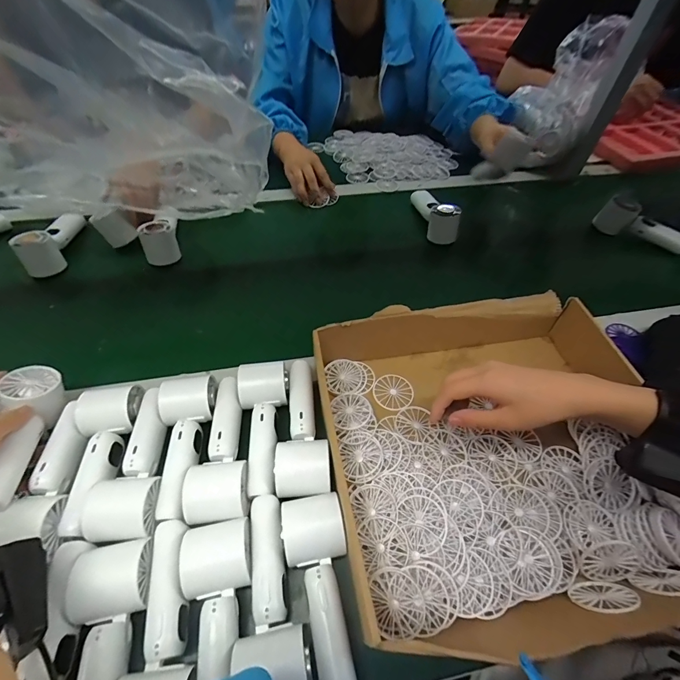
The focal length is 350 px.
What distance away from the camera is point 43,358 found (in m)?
0.675

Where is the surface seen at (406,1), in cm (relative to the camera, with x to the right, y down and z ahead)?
(15.2, -77.0, 79.6)

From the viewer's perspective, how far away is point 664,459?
28.8 cm

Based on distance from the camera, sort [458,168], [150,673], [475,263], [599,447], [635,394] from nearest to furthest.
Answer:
[150,673], [635,394], [599,447], [475,263], [458,168]

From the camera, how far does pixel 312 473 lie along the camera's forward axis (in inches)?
13.58

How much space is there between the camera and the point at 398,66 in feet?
2.809

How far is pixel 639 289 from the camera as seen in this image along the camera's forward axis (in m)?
0.724

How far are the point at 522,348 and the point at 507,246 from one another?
328mm

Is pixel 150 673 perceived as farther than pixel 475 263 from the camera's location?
No

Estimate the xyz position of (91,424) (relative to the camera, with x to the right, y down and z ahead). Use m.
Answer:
(-0.272, 0.093, 0.382)

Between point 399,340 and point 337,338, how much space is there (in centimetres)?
8.9

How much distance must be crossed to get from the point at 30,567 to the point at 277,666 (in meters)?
0.197

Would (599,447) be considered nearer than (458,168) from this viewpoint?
Yes

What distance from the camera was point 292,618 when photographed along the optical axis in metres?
0.308

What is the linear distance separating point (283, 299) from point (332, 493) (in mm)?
423

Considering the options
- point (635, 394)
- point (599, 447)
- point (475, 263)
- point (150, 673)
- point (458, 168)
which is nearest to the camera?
point (150, 673)

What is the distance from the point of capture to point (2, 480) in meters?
0.317

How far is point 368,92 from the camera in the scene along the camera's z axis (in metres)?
0.921

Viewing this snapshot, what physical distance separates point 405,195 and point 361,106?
39.3 centimetres

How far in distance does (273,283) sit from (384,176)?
0.366m

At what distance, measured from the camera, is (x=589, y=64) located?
0.740 meters

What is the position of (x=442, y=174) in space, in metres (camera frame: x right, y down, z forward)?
(0.236, -0.383, 0.809)
